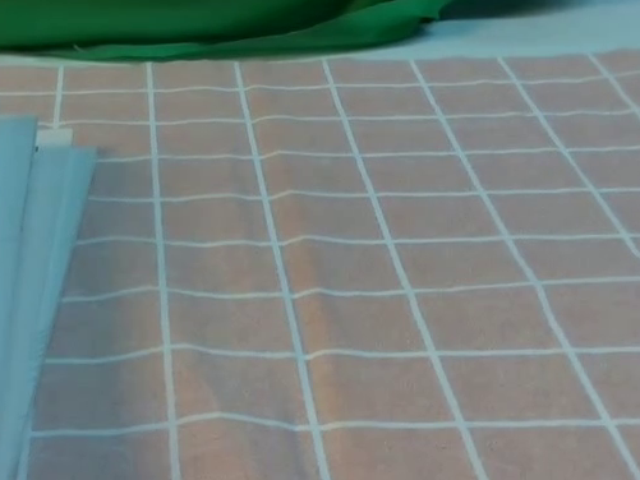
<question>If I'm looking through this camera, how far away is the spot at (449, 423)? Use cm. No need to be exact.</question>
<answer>It's about 37 centimeters away.</answer>
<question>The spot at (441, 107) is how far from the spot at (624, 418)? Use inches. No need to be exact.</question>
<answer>Around 10 inches, point to point.</answer>
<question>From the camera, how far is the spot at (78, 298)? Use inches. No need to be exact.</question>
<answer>It's roughly 17 inches from the lens.</answer>
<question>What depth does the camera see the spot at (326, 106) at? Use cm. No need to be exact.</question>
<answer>Somewhere near 59 centimeters.</answer>
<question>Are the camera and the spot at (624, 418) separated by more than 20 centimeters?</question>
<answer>yes</answer>
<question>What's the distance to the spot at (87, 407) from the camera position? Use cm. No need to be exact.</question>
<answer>Around 36 centimeters.</answer>
